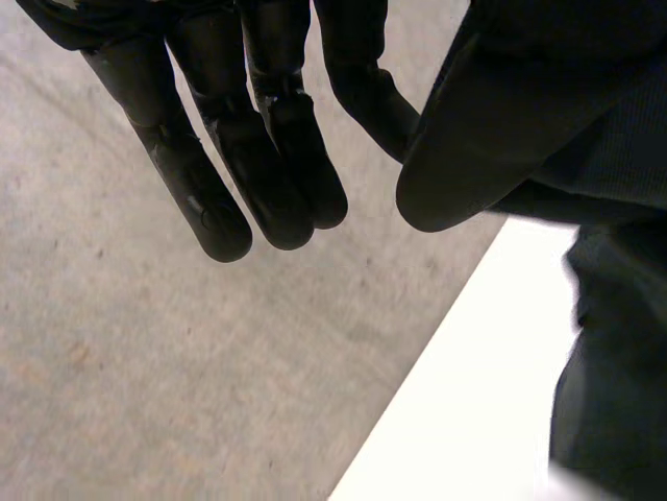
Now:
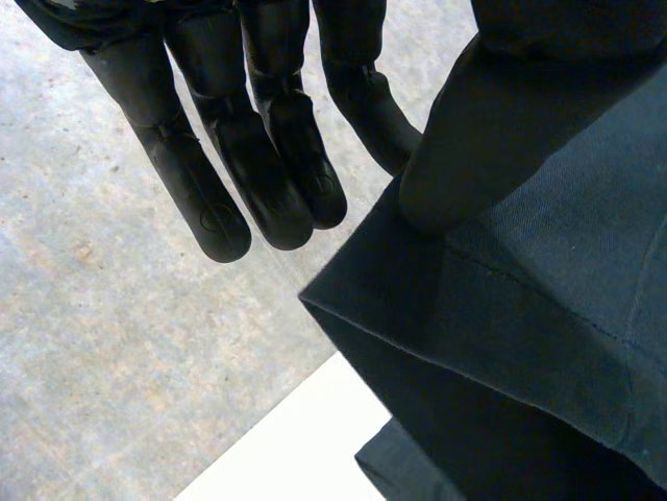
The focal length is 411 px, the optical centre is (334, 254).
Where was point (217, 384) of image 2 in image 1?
[261, 473]
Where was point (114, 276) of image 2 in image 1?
[117, 373]
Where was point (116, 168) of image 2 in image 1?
[99, 254]
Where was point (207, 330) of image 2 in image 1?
[236, 410]
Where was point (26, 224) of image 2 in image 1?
[11, 338]
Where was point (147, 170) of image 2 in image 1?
[133, 248]
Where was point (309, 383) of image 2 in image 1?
[367, 446]
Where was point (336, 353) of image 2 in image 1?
[390, 402]
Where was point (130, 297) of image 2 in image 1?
[140, 393]
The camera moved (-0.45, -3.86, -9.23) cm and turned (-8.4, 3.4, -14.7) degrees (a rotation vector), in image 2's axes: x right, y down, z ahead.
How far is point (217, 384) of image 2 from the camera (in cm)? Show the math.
Match in image 1: (261, 473)
Lens distortion: small
With the camera's turn undone = (261, 473) rotated by (8.4, -3.4, 14.7) degrees = (197, 377)
Disparity in x = 197 - 217 = -20 px
Pixels from centre = 197 - 334 = -137 px
Depth = (focal length * move right - pixels from centre * move ahead) / disparity = (411 * (-0.45) - (-137) * (-9.23)) / (-20) = (-184.95 - 1264.51) / (-20) = -1449.46 / (-20) = 72.5 cm
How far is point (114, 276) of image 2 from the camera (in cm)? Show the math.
Match in image 1: (117, 373)
Lens distortion: small
With the camera's turn undone = (117, 373) rotated by (8.4, -3.4, 14.7) degrees = (74, 251)
Disparity in x = 74 - 114 = -40 px
Pixels from centre = 74 - 334 = -260 px
Depth = (focal length * move right - pixels from centre * move ahead) / disparity = (411 * (-0.45) - (-260) * (-9.23)) / (-40) = (-184.95 - 2399.8) / (-40) = -2584.75 / (-40) = 64.6 cm
